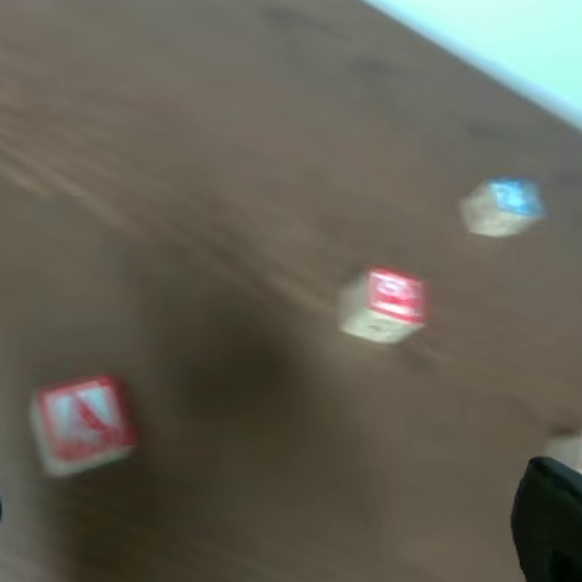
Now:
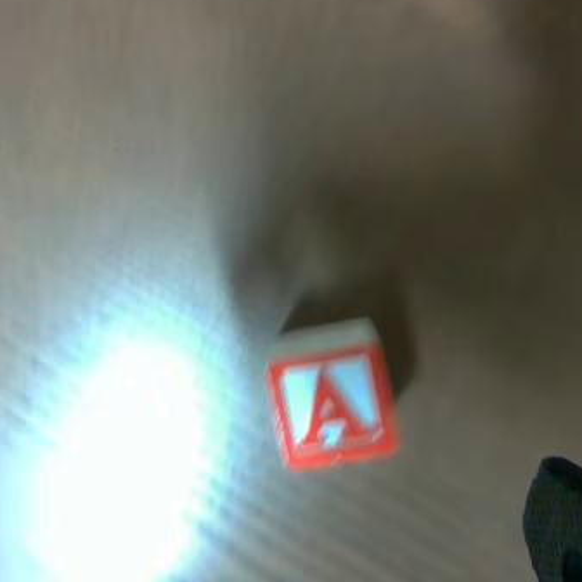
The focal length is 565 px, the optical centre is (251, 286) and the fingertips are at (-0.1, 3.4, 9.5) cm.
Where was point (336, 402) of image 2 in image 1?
[91, 415]
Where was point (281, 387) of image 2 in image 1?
[50, 406]
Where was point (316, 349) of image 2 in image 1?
[71, 387]
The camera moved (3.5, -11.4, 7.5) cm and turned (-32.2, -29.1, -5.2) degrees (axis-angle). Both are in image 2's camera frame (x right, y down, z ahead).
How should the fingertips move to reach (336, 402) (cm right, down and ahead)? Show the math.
In image 1: (91, 415)
Lens distortion: small
With the camera's turn undone = (91, 415) rotated by (32.2, 29.1, 5.2) degrees = (396, 79)
Disparity in y = 79 − 402 = -323 px
Pixels from centre = 79 − 286 = -207 px
Depth = (focal length × move down − pixels from centre × move ahead) ÷ disparity = (565 × (-11.4) − (-207) × 7.5) ÷ (-323) = (-6441 − (-1552.5)) ÷ (-323) = -4888.5 ÷ (-323) = 15.1 cm
Right of the camera = (x − centre x) × depth ÷ focal length = (336 − 251) × 15.1 ÷ 565 = 2.3 cm
Down from the camera = (y − centre y) × depth ÷ focal length = (402 − 286) × 15.1 ÷ 565 = 3.1 cm
From the fingertips = (right, down, depth) − fingertips = (2.3, 3.1, 15.1) − (-0.1, 3.4, 9.5) = (2.4, -0.3, 5.6) cm
Between the fingers? no
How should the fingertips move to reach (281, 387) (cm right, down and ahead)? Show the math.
In image 1: (50, 406)
Lens distortion: small
With the camera's turn undone = (50, 406) rotated by (32.2, 29.1, 5.2) degrees = (356, 67)
Disparity in y = 67 − 387 = -320 px
Pixels from centre = 67 − 286 = -219 px
Depth = (focal length × move down − pixels from centre × move ahead) ÷ disparity = (565 × (-11.4) − (-219) × 7.5) ÷ (-320) = (-6441 − (-1642.5)) ÷ (-320) = -4798.5 ÷ (-320) = 15.0 cm
Right of the camera = (x − centre x) × depth ÷ focal length = (281 − 251) × 15.0 ÷ 565 = 0.8 cm
Down from the camera = (y − centre y) × depth ÷ focal length = (387 − 286) × 15.0 ÷ 565 = 2.7 cm
From the fingertips = (right, down, depth) − fingertips = (0.8, 2.7, 15.0) − (-0.1, 3.4, 9.5) = (0.9, -0.7, 5.5) cm
Between the fingers? no
